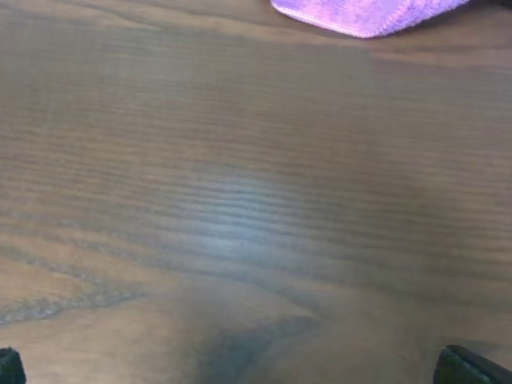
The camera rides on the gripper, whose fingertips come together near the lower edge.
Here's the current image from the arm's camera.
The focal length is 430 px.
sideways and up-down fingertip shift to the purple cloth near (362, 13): 9.0 cm to the right; 8.3 cm up
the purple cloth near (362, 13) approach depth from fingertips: 23.8 cm
